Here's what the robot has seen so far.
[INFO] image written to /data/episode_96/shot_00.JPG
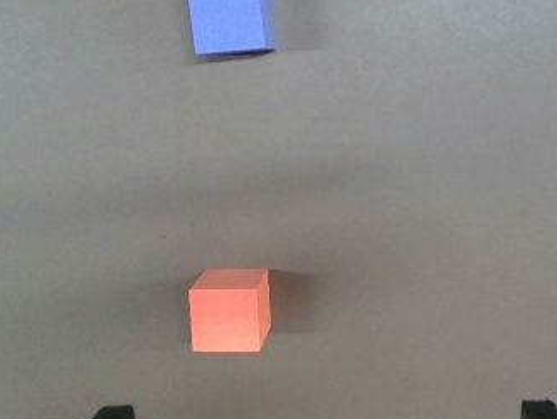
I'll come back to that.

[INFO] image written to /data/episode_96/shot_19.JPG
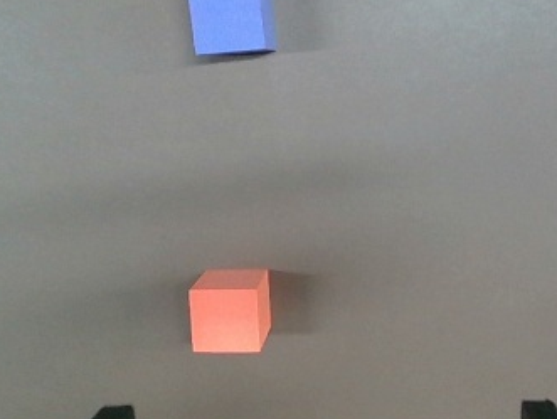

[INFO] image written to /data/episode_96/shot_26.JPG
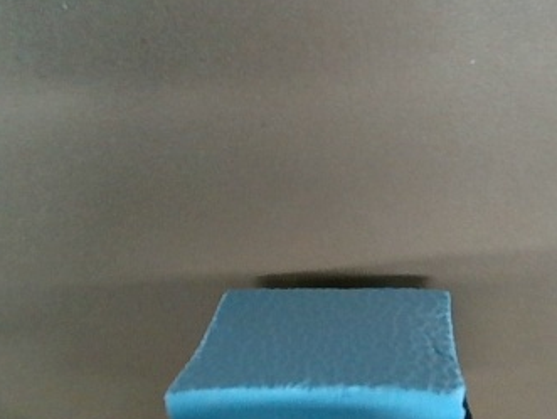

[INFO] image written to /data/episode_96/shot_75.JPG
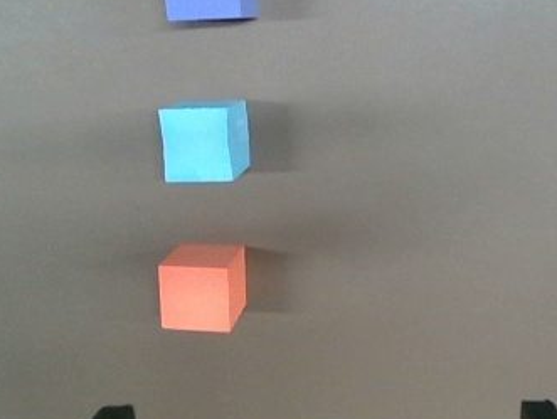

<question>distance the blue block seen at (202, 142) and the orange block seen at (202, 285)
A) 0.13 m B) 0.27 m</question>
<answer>A) 0.13 m</answer>
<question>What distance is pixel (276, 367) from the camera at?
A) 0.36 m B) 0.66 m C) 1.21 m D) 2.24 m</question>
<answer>B) 0.66 m</answer>
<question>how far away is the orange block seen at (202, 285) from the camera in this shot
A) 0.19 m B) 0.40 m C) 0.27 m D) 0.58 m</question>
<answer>D) 0.58 m</answer>
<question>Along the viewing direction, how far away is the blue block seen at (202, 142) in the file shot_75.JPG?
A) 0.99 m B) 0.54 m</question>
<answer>B) 0.54 m</answer>
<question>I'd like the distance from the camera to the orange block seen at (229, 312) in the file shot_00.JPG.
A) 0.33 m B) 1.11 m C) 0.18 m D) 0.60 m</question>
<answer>D) 0.60 m</answer>
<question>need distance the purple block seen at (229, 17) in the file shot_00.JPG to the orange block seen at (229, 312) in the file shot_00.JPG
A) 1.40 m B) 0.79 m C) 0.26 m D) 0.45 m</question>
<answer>C) 0.26 m</answer>
